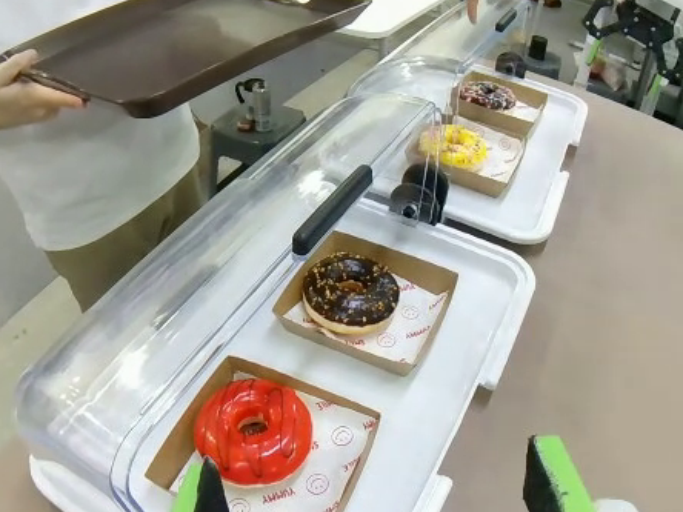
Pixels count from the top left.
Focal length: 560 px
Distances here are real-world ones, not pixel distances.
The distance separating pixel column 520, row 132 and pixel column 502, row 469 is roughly 54 centimetres.
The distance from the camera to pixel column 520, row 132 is 81 centimetres.
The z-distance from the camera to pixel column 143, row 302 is 31 centimetres.
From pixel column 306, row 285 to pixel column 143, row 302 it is 23 centimetres.
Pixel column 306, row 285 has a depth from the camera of 52 centimetres.
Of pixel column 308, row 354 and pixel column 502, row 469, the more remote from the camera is pixel column 308, row 354.
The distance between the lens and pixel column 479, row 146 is 74 centimetres.
